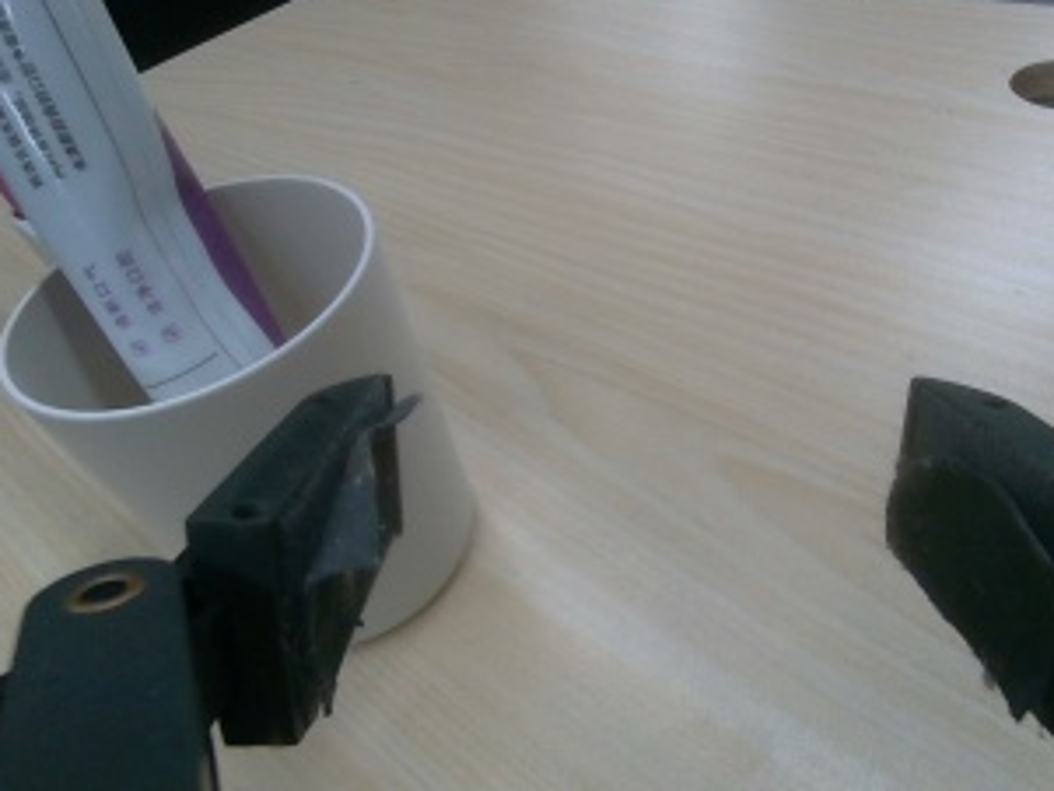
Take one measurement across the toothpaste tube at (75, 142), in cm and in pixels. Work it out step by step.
Real size ≈ 2.9 cm
Opposite edges: (8, 187), (143, 99)
Size in pixels = √((143 − 8)² + (187 − 99)²) = 161 px
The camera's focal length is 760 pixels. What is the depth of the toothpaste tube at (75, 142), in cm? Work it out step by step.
Distance from the camera = focal length × real size ÷ size in pixels = 760 × 2.9 ÷ 161 = 13.7 cm
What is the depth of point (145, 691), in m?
0.053
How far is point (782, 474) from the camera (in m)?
0.214
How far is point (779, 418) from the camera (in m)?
0.228
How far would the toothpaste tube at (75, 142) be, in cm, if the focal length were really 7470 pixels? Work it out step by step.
Distance from the camera = focal length × real size ÷ size in pixels = 7470 × 2.9 ÷ 161 = 134.6 cm
